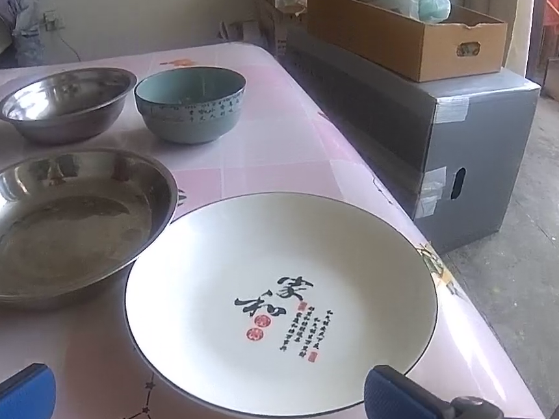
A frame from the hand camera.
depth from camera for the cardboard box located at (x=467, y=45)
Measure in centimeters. That's 81 centimeters.
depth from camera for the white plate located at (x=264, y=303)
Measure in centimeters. That's 30 centimeters.
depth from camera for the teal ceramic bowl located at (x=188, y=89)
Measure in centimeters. That's 52 centimeters.
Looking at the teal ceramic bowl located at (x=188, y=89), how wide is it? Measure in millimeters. My estimate is 101 millimeters.
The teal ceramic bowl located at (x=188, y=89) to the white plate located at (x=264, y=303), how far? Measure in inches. That's roughly 12 inches.
